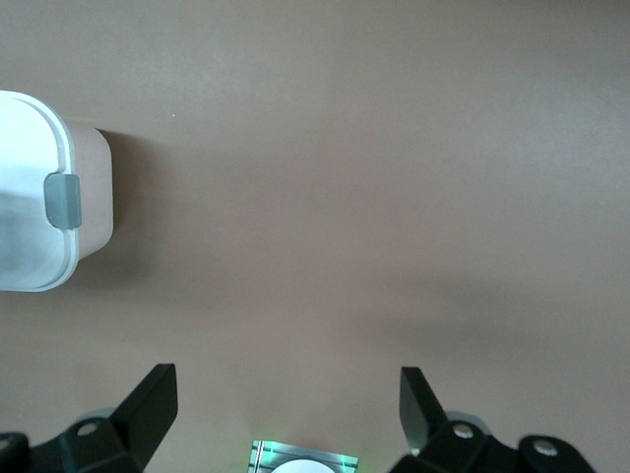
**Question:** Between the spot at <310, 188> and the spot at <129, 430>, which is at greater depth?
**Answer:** the spot at <310, 188>

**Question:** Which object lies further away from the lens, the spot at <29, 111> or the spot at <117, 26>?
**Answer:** the spot at <117, 26>

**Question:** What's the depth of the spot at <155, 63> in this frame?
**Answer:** 0.555 m

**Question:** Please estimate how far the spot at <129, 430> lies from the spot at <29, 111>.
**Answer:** 0.454 m

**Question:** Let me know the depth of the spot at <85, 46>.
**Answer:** 0.552 m

